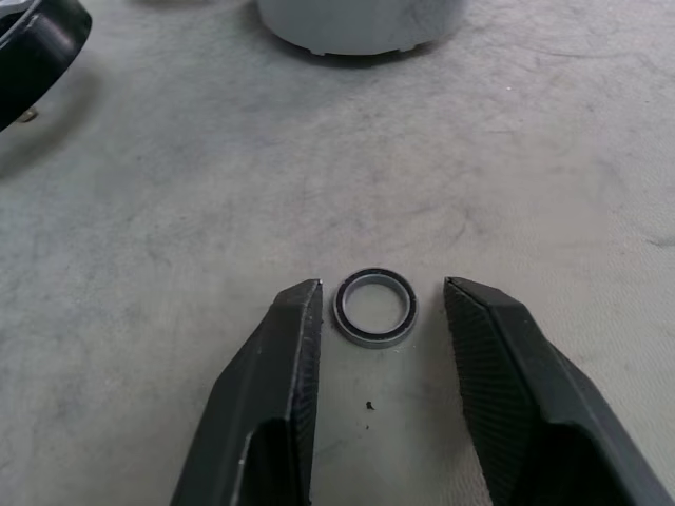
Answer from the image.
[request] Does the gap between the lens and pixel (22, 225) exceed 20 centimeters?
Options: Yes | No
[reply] No
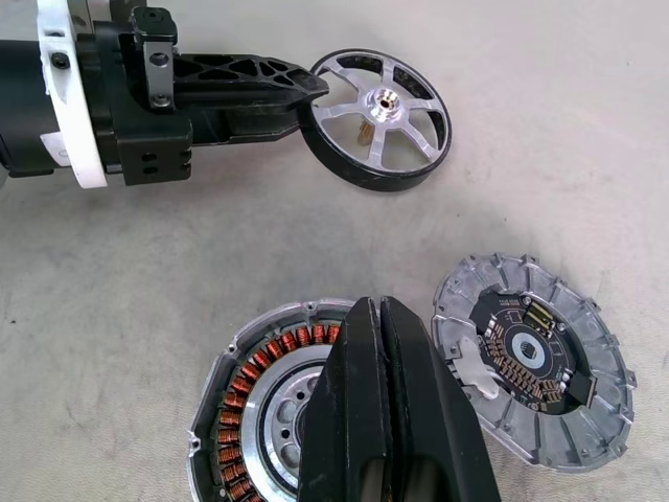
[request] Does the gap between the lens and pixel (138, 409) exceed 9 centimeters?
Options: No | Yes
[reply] Yes
